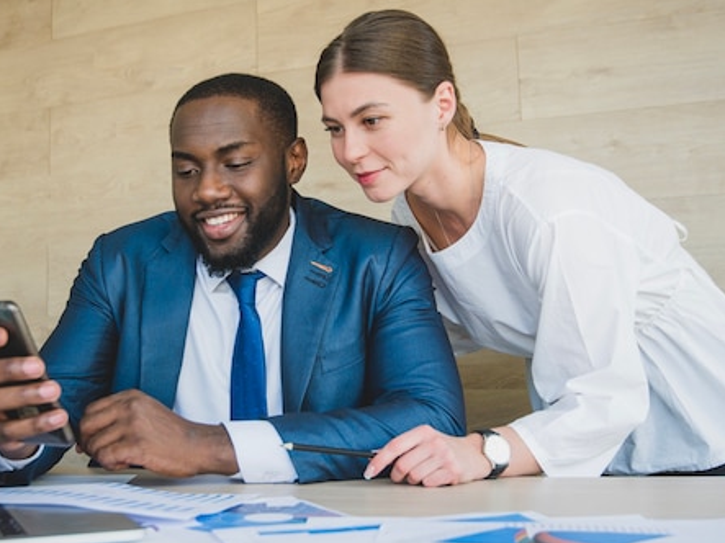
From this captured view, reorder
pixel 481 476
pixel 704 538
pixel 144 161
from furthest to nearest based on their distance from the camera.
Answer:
pixel 144 161
pixel 481 476
pixel 704 538

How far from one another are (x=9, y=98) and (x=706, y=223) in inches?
86.7

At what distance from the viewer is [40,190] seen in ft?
9.28

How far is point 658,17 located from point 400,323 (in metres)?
1.24

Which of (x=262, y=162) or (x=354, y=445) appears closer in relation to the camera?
(x=354, y=445)

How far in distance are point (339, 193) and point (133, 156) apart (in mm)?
711

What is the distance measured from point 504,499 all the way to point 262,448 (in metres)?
0.36

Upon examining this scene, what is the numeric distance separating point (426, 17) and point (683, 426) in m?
1.34

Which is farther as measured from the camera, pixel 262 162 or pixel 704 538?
pixel 262 162

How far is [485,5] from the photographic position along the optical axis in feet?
7.88

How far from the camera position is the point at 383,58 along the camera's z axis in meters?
1.60

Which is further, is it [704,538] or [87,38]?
[87,38]

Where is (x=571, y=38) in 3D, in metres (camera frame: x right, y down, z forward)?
(0.54, -0.60, 2.32)

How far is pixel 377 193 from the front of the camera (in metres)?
1.63

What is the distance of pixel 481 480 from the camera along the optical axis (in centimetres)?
121

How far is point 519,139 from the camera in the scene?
2358 mm

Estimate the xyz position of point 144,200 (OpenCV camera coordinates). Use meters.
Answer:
(-0.67, -0.22, 2.69)

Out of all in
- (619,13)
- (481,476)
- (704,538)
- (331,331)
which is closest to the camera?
(704,538)

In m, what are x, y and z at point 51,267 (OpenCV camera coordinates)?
(-1.00, -0.01, 2.78)

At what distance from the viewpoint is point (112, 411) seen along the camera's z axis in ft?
3.77

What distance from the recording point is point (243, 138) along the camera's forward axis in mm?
1643

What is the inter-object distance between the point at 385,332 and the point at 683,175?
1070 millimetres

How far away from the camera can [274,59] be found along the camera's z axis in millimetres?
2604
